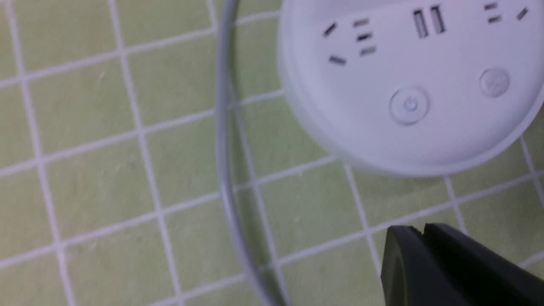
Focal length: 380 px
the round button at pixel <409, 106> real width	1.8 cm
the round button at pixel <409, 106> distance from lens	17.0 cm
